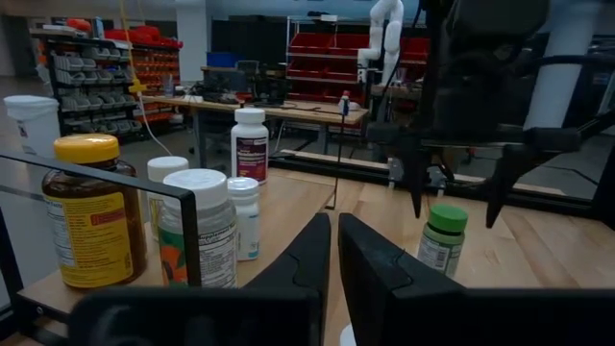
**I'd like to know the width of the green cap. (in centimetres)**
I'd put it at 4.3 cm.

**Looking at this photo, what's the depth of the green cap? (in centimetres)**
Around 36.9 cm.

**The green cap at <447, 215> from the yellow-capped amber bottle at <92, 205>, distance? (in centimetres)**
It's about 36.4 cm.

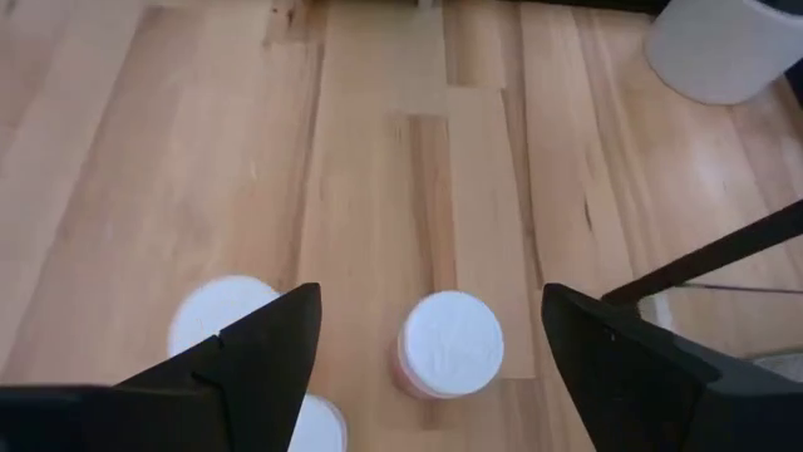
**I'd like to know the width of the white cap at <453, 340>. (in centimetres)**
I'd put it at 3.7 cm.

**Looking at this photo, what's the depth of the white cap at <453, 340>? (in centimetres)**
Around 15.0 cm.

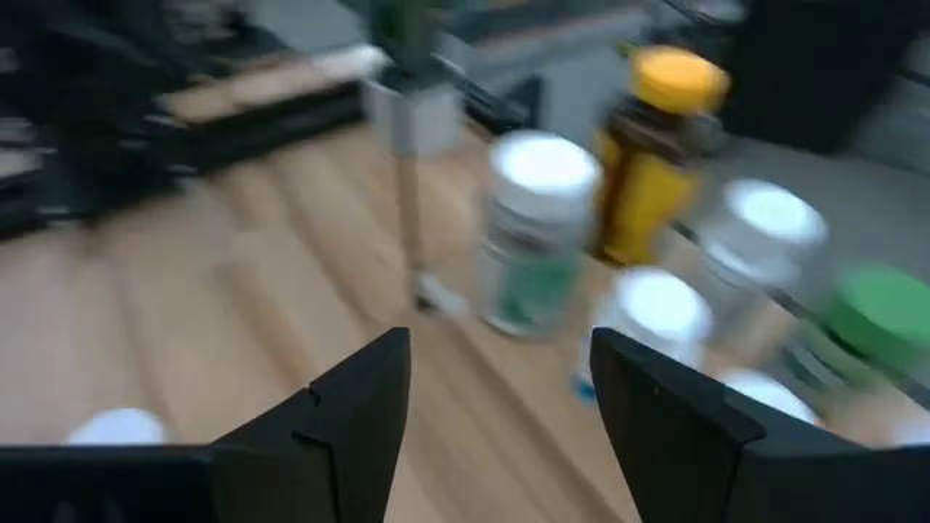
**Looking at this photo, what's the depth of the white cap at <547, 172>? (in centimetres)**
Around 23.3 cm.

